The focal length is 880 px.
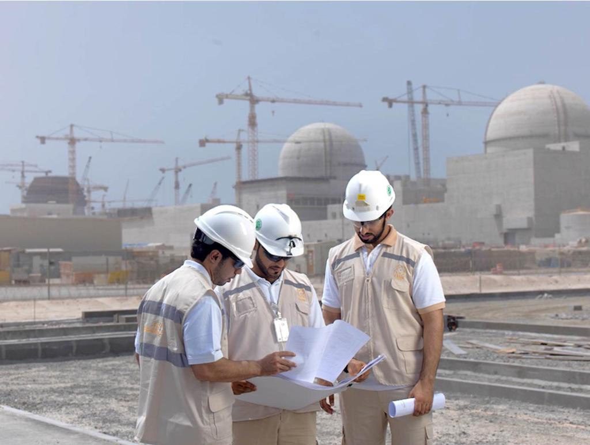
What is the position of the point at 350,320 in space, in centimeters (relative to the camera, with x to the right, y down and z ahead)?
(28, 49, 433)

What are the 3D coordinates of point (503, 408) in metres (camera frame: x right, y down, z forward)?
(2.14, 1.91, 8.95)

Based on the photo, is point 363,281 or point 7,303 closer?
point 363,281

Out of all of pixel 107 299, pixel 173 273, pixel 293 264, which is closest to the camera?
pixel 173 273

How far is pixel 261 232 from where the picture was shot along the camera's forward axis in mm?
4211

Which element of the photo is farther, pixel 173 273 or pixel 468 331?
pixel 468 331

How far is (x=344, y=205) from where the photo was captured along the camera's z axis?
14.3 ft

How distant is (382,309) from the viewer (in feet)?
13.8

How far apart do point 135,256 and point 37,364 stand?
2937cm

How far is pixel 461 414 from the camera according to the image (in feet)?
28.6

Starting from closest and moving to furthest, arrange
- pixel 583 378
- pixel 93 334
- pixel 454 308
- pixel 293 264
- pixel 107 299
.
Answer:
pixel 583 378, pixel 93 334, pixel 454 308, pixel 107 299, pixel 293 264

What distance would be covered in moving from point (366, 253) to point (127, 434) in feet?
13.6

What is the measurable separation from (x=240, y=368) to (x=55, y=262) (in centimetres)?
3765

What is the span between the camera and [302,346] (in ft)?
12.7

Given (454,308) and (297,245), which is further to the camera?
(454,308)

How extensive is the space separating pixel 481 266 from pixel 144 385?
40.7m

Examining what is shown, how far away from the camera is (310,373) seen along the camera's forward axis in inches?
153

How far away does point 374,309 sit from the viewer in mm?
4242

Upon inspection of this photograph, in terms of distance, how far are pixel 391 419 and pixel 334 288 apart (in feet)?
2.42

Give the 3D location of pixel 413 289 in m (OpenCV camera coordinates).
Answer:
(0.57, 0.32, 4.23)

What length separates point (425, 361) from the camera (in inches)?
162

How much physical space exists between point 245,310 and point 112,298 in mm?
25347

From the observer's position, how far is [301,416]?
4188 millimetres
